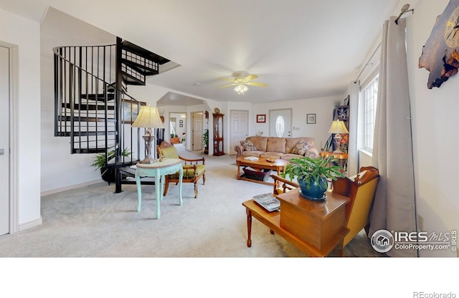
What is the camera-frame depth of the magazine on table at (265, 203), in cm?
150.6
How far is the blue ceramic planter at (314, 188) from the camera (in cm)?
111.5
